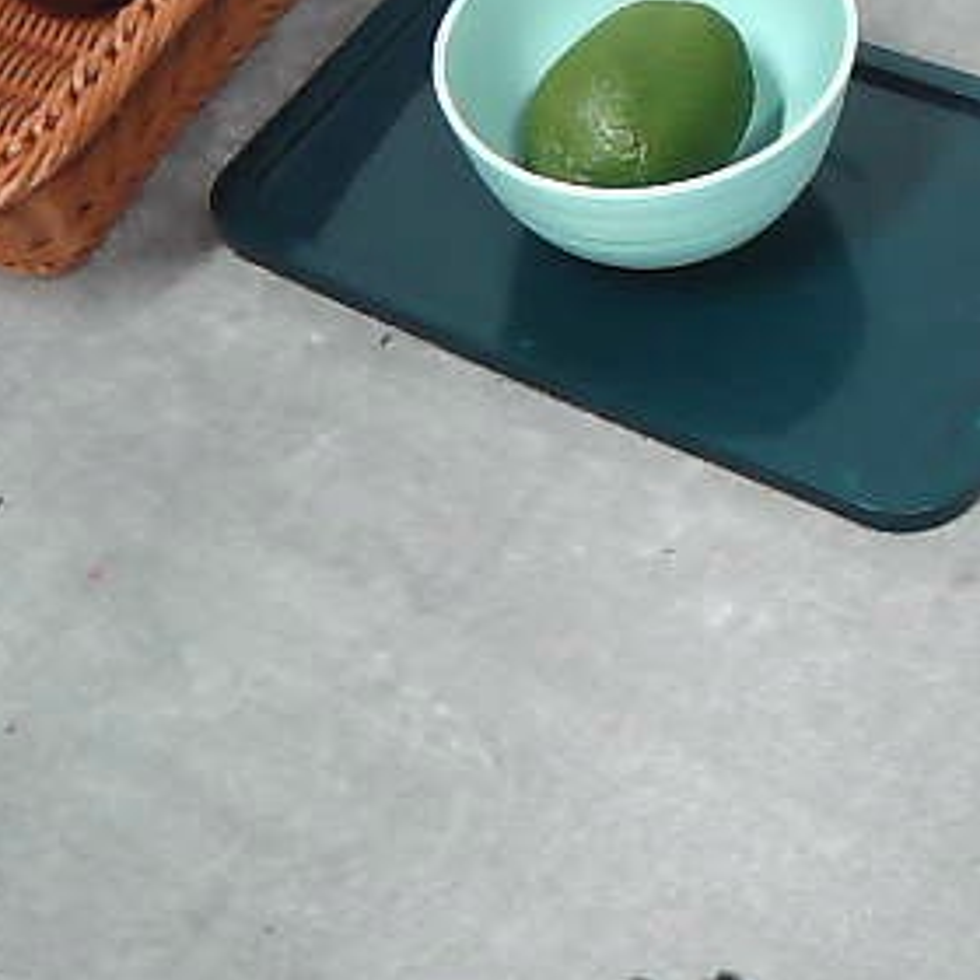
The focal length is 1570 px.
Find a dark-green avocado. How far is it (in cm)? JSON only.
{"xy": [642, 96], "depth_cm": 44.3}
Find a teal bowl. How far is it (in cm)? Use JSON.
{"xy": [736, 201], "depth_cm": 42.7}
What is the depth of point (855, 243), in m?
0.48
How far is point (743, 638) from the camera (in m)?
0.41
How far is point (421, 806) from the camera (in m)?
0.40
